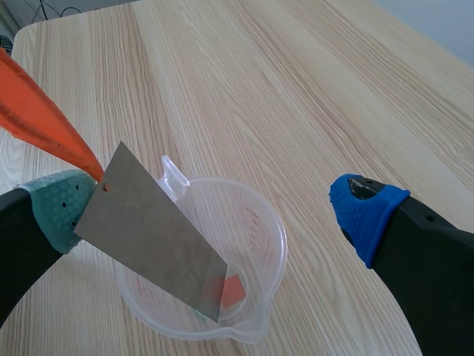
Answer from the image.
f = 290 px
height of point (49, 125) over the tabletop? around 18.1 centimeters
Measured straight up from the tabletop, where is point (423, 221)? around 17.2 centimeters
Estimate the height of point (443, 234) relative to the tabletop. around 17.7 centimeters
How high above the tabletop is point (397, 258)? around 15.8 centimeters
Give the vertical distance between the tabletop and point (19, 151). around 0.0 centimeters
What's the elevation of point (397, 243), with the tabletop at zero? around 16.1 centimeters
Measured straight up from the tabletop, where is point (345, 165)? around 0.0 centimeters
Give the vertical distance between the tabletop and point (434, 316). around 16.1 centimeters
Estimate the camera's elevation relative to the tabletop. around 24.2 centimeters
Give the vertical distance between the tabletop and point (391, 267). around 15.3 centimeters
